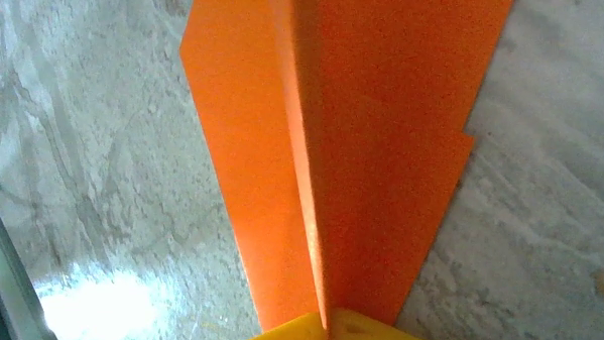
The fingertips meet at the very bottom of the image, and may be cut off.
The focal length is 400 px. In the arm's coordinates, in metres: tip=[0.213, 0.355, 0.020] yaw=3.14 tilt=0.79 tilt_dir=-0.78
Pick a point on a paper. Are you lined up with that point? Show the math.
Paper: at (373, 91)
Going straight down, the gripper lands at: (338, 326)
Error right in the picture ≈ 0.015 m
Error up in the picture ≈ 0.055 m
Picture right, in the arm's axes = (cos(yaw), sin(yaw)) = (cos(3.14), sin(3.14)) = (-1.000, 0.002)
Picture up, in the arm's axes = (-sin(yaw), cos(yaw)) = (-0.002, -1.000)
Move = error right * picture right + error up * picture up = 0.015 * (-1.000, 0.002) + 0.055 * (-0.002, -1.000) = (-0.015, -0.055) m
New position = tip + move = (0.213, 0.355) + (-0.015, -0.055) = (0.198, 0.300) m
Length of the move = sqrt((-0.015)^2 + (-0.055)^2) = 0.057 m
Lined up (within 0.02 m)? 0.057 >= 0.02, so no
